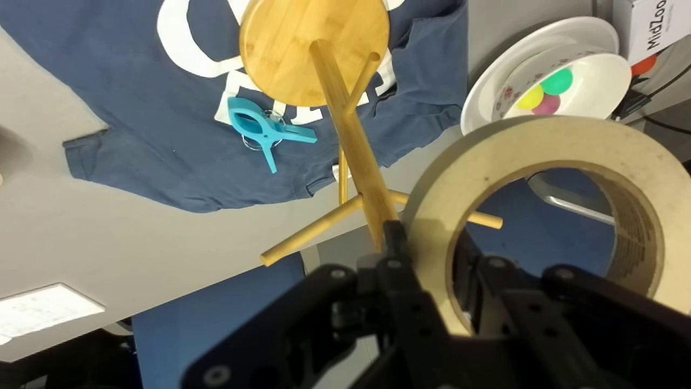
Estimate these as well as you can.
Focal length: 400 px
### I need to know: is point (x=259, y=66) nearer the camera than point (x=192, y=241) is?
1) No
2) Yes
2)

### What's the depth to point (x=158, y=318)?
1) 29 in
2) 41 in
2)

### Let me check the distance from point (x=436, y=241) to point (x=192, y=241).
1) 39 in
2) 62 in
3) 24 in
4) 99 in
3)

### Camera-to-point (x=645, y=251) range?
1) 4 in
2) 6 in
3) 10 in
2)

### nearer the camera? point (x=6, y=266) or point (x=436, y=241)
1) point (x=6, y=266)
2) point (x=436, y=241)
2)

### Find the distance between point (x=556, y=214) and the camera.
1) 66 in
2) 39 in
2)

